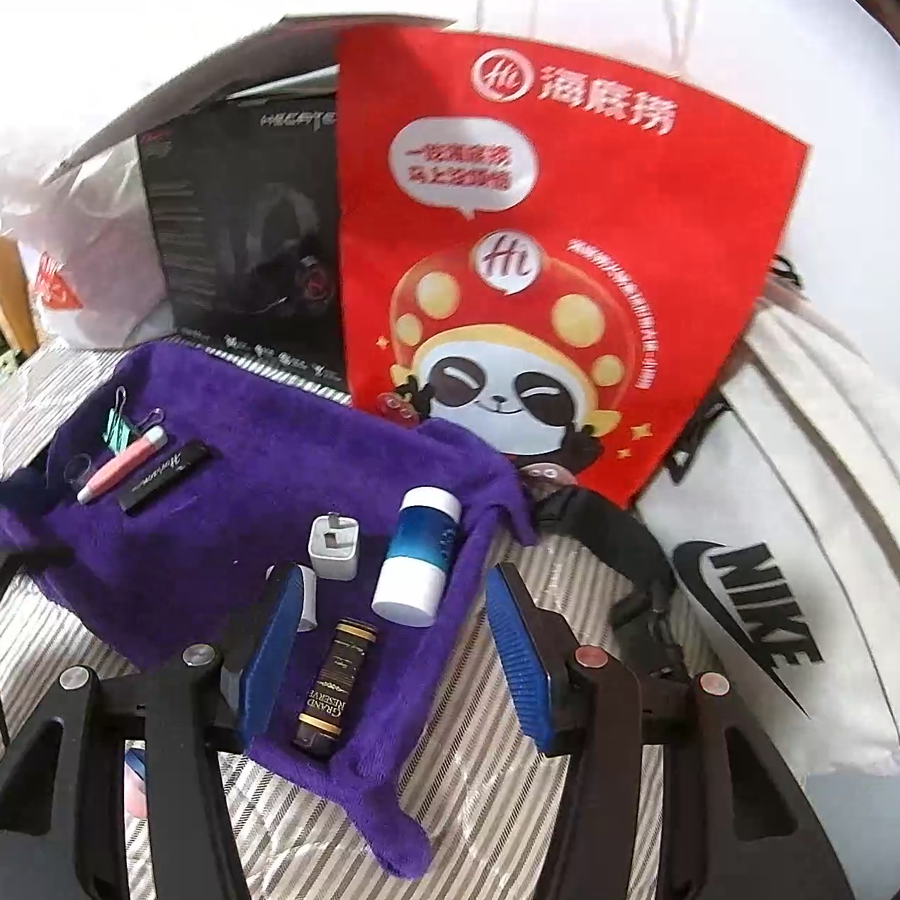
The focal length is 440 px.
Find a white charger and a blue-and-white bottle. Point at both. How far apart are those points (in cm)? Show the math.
White charger: at (334, 544), depth ~ 23.5 cm
Blue-and-white bottle: at (418, 557), depth ~ 22.6 cm
Gap in the image plane ~ 4.6 cm
Depth gap = 23.5 - 22.6 = 0.9 cm
Distance = sqrt(gap in the image plane**2 + depth gap**2) = sqrt(4.6**2 + 0.9**2) = 4.7 cm
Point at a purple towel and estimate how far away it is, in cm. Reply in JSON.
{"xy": [245, 475], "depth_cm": 29.6}
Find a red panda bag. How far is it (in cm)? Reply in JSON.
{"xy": [528, 277], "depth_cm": 20.2}
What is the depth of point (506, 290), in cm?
21.2
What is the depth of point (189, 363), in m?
0.332
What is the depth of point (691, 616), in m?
0.236
